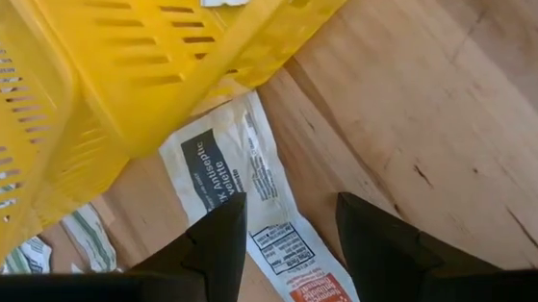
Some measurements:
Q: With columns numbered from the left edge, is the column shift that would bring the yellow basket at pixel (127, 64) to the centre negative or positive?
A: Positive.
Q: The yellow basket at pixel (127, 64) would fall on which page of a book spread, right or left, if the image is printed as-is?
A: Left.
